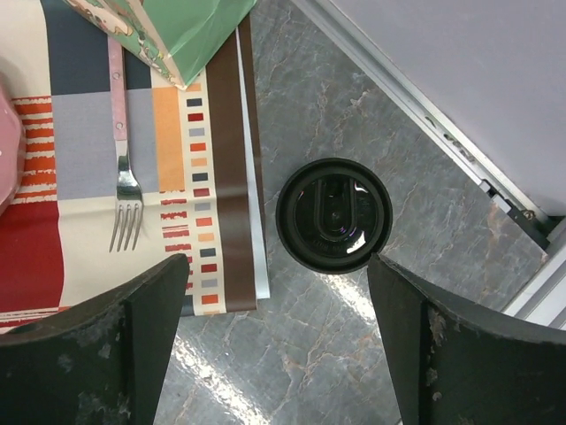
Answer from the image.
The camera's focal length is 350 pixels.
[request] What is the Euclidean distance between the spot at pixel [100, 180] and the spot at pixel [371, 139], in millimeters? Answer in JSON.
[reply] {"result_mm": 253}
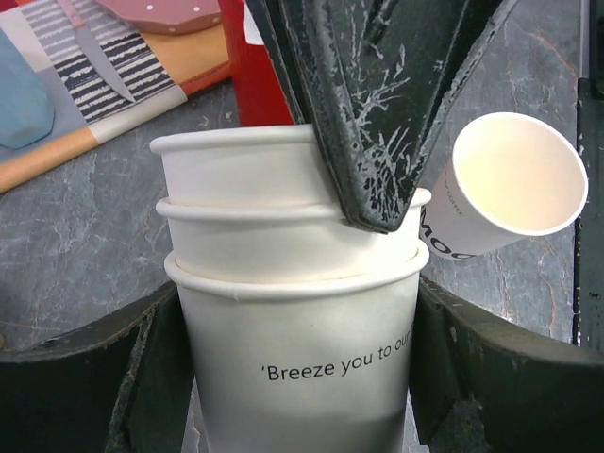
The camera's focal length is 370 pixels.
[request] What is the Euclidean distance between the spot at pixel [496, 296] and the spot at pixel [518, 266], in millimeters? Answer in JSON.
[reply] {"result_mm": 37}
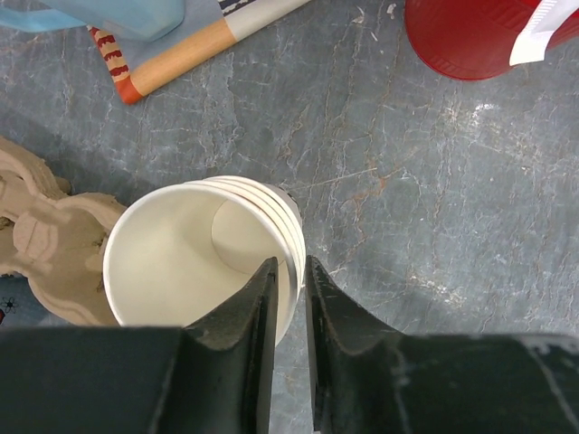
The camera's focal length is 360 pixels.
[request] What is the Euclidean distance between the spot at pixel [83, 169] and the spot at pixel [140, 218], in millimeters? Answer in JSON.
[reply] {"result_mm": 207}
